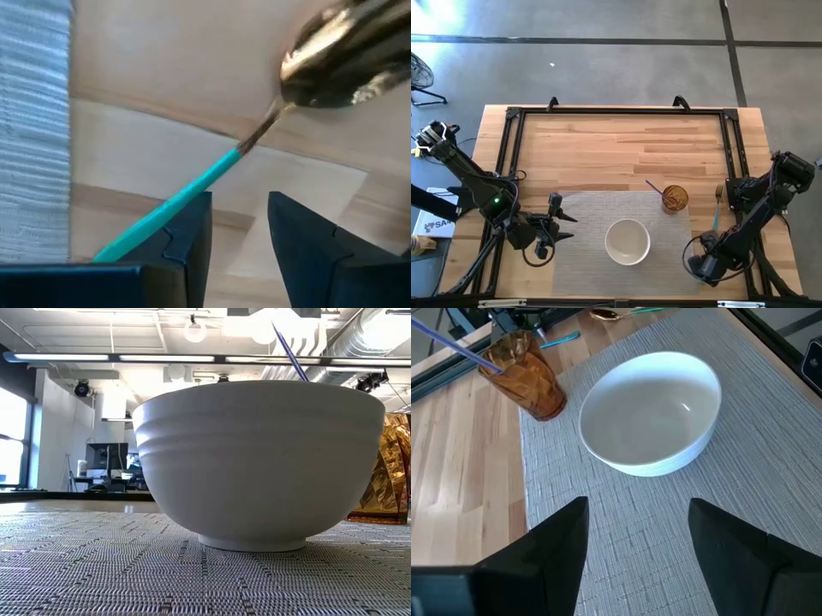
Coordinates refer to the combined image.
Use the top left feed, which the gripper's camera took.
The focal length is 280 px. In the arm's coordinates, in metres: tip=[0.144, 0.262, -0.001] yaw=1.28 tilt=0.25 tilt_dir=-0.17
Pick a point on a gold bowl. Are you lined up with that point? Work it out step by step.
Gold bowl: pixel (367, 51)
Where the gripper would land: (242, 191)
Offset right in the picture ≈ 0.032 m
Offset up in the picture ≈ 0.057 m
Picture right, in the arm's axes = (cos(yaw), sin(yaw)) = (cos(1.28), sin(1.28)) = (0.287, 0.958)
Picture up, in the arm's axes = (-sin(yaw), cos(yaw)) = (-0.958, 0.287)
Move = offset right × picture right + offset up × picture up = 0.032 × (0.287, 0.958) + 0.057 × (-0.958, 0.287) = (-0.045, 0.047) m
Goal = tip + move = (0.144, 0.262) + (-0.045, 0.047) = (0.099, 0.309) m
Length of the move = √((-0.045)² + 0.047²) = 0.065 m
Lined up (within 0.02 m)? 0.065 ≥ 0.02, so no
